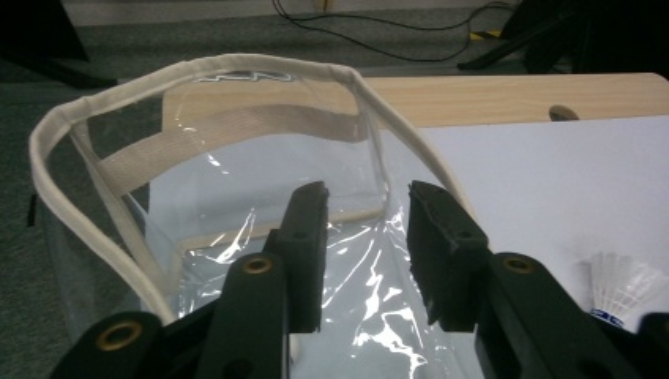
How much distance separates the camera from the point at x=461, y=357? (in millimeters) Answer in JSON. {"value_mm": 306}
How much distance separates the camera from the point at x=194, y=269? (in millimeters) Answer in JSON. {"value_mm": 303}
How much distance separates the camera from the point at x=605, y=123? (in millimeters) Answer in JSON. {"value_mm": 478}
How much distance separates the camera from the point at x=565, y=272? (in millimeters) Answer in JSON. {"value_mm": 362}
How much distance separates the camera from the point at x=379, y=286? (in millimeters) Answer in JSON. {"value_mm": 323}
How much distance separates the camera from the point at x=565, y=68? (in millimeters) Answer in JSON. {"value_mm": 1461}
